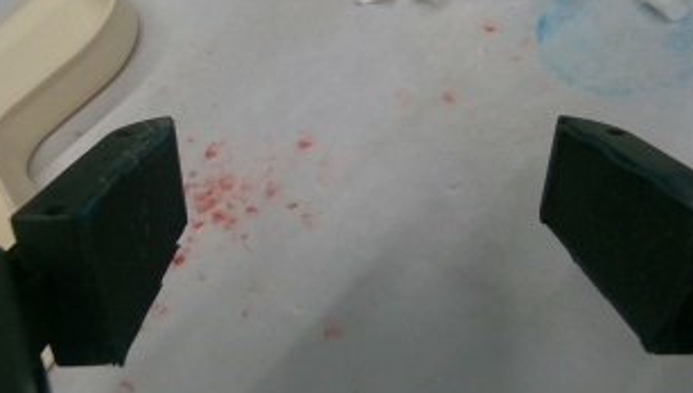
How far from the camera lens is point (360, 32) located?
0.17 m

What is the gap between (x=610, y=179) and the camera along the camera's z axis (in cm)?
7.9

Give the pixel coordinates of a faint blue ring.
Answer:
[626,37]

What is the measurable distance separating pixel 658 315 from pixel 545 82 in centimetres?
8.4

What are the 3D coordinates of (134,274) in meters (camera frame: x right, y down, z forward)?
(-0.036, 0.013, 0.084)

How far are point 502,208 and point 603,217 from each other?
0.04 metres

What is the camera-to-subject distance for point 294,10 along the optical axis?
18.1cm

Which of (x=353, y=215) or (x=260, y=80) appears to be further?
(x=260, y=80)

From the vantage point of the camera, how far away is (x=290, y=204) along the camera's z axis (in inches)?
5.56

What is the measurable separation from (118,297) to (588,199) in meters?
0.08

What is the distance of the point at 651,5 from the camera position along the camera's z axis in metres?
0.14

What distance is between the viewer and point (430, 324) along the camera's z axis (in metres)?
0.12

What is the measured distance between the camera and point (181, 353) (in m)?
0.13

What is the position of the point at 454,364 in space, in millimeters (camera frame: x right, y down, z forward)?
(24, 37, 111)

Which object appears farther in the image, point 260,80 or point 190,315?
point 260,80

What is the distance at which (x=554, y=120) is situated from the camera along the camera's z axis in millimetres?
133

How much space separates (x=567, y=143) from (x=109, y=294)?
0.08 m

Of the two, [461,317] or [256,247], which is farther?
[256,247]
